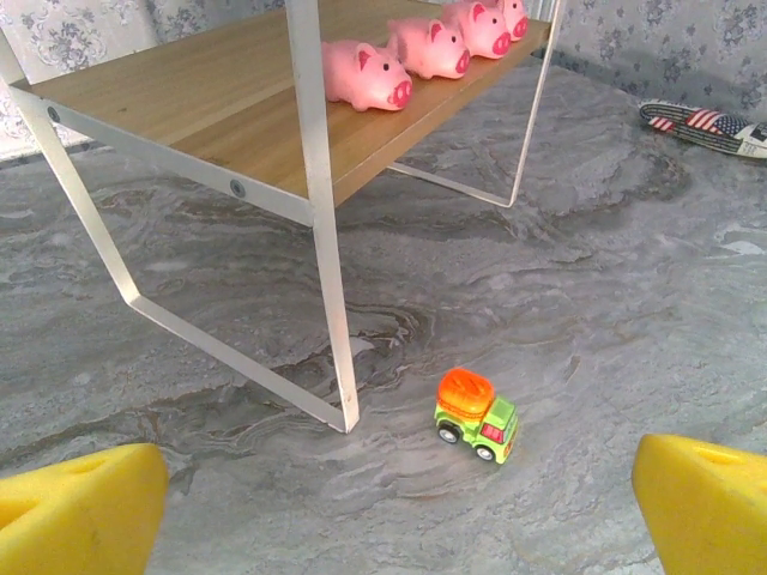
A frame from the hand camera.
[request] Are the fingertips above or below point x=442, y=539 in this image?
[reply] Above.
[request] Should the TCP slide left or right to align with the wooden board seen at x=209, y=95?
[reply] left
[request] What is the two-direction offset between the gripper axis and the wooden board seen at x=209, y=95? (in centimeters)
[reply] 9.7 left; 5.8 up
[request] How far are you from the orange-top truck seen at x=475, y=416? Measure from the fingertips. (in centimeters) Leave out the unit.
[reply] 17.5
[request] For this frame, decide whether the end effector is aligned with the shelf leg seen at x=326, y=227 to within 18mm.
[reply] No.
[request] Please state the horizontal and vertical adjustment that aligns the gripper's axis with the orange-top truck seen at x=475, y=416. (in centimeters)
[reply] 4.4 right; 10.3 down
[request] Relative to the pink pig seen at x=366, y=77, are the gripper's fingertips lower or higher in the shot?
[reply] Lower.
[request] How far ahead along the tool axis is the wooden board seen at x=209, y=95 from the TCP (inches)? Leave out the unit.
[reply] 7.5
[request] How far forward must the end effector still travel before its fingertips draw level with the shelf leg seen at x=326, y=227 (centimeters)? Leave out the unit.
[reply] 10.4
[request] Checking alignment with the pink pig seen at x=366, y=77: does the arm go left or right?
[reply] left
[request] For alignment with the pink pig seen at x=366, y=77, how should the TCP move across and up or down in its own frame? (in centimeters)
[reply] 1.4 left; 6.6 up
